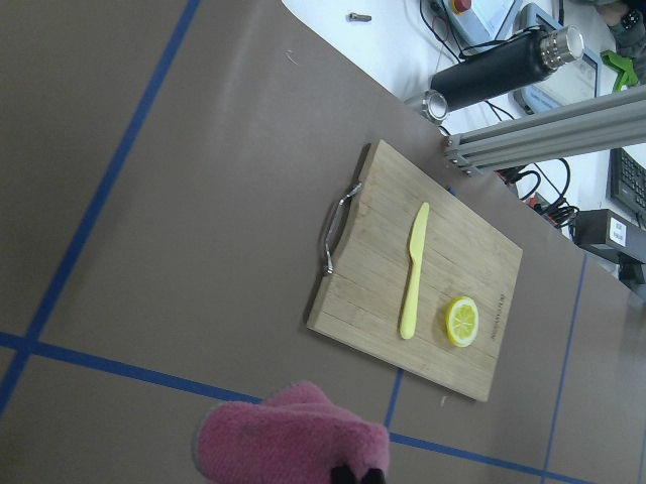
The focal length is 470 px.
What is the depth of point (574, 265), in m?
0.85
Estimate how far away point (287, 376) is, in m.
0.49
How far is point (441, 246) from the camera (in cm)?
61.8
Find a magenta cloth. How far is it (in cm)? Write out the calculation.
Location: (293, 438)
Edges: (198, 433), (387, 433)
Size in the image = 387 - 198 = 189 px
True size ≈ 6.9 cm
Distance from the camera = focal length · true size / size in the image = 470 · 6.9 / 189 = 17.2 cm
